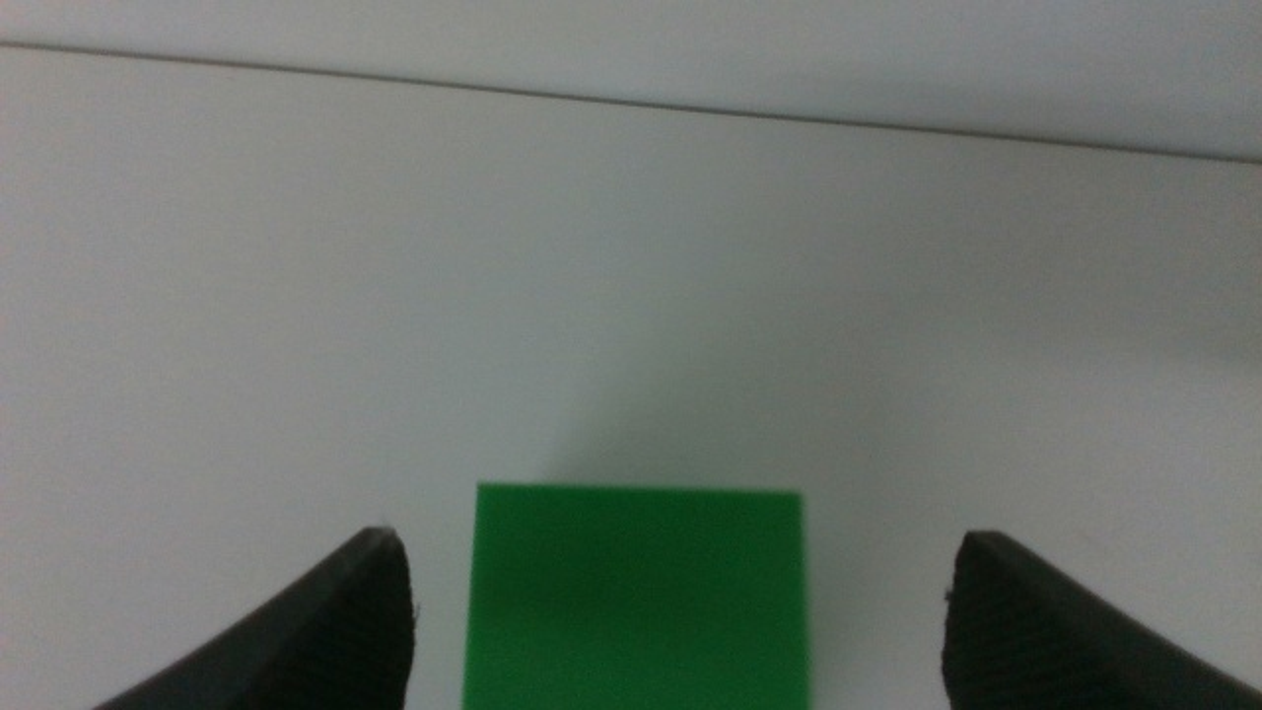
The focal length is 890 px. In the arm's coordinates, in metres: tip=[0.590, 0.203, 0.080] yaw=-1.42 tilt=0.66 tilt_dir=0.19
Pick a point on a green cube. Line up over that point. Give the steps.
Green cube: pixel (639, 596)
Where the gripper would land: (674, 601)
Error right in the image ≈ -0.006 m
Error up in the image ≈ 0.001 m
Image right, in the arm's axes = (cos(yaw), sin(yaw)) = (cos(-1.42), sin(-1.42)) = (0.150, -0.989)
Image up, in the arm's axes = (-sin(yaw), cos(yaw)) = (0.989, 0.150)
Move = error right * image right + error up * image up = -0.006 * (0.150, -0.989) + 0.001 * (0.989, 0.150) = (0.000, 0.006) m
Target = tip + move = (0.590, 0.203) + (0.000, 0.006) = (0.590, 0.209) m
Distance to move = sqrt(0.000^2 + 0.006^2) = 0.006 m
Lined up already (within 0.02 m)? 0.006 < 0.02, so yes
